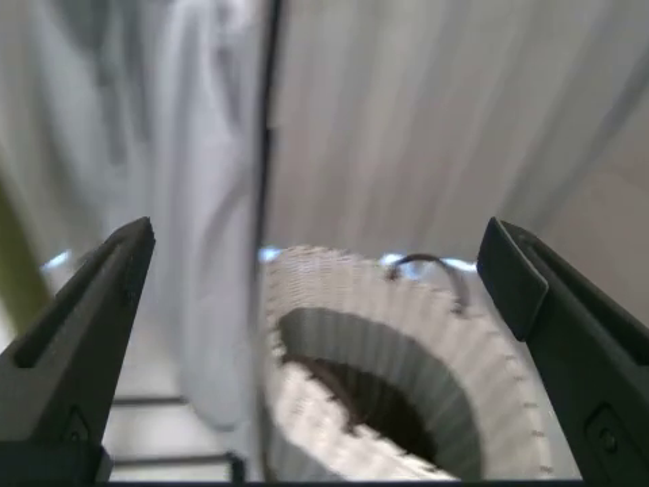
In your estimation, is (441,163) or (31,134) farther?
(441,163)

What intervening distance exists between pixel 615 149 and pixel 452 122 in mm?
424

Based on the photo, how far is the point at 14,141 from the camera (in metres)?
1.033

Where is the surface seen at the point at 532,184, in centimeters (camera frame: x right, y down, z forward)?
(64.3, -18.3, 141.2)

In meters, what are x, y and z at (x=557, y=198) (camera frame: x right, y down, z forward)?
(0.719, -0.140, 1.410)

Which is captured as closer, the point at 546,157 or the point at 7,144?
the point at 7,144

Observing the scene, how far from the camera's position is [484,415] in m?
0.772

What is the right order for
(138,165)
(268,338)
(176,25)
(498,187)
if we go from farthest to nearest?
(498,187) > (268,338) > (138,165) > (176,25)

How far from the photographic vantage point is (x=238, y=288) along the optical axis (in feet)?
1.574

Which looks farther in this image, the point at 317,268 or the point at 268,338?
the point at 317,268

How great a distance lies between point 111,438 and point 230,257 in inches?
29.07

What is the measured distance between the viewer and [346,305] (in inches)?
36.53

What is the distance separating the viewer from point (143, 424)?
96.1 cm

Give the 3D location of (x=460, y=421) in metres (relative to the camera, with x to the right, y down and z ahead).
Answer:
(0.254, 0.336, 0.842)

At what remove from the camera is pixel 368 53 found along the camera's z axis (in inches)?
42.40

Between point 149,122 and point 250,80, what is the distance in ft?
0.487

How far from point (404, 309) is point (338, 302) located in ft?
0.466

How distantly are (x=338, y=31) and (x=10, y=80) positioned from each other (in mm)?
785

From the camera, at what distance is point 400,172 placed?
1.318m

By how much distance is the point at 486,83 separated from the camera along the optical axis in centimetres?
118.7

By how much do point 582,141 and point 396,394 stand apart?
3.051 ft

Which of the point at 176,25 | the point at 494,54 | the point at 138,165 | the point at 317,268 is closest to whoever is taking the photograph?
the point at 176,25

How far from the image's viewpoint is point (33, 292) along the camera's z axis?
611mm
